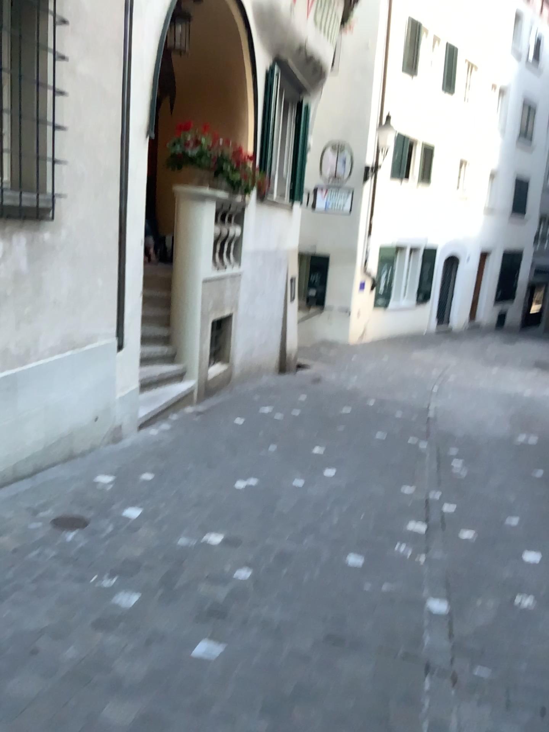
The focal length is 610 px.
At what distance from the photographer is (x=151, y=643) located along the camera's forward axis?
2.15 m

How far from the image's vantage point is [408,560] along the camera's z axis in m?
3.17

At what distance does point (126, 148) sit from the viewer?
14.3ft

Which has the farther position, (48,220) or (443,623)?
(48,220)

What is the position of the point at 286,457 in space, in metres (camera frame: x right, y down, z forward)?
(0.10, 0.78, 4.82)

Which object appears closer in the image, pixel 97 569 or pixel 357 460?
pixel 97 569

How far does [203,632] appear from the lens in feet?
7.42

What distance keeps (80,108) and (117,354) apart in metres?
1.73

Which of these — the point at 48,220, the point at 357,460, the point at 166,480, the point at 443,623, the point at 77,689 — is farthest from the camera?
the point at 357,460

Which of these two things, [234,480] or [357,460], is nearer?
[234,480]

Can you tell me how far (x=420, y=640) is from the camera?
94.6 inches

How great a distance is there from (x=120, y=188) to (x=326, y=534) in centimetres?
276

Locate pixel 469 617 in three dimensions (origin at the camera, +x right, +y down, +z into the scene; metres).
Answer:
(0.84, 1.12, 2.63)

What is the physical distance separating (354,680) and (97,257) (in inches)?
123

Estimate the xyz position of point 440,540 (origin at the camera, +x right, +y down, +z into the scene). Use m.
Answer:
(0.96, 1.04, 3.50)

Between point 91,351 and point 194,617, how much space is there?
2.36 m

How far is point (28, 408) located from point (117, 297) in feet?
4.08

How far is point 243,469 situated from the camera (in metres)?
4.38

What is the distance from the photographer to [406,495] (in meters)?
4.27

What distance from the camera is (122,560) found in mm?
2730

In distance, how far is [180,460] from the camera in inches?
173

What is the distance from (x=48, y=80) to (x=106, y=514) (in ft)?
8.03

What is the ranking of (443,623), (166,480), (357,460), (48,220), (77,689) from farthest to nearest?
(357,460)
(166,480)
(48,220)
(443,623)
(77,689)
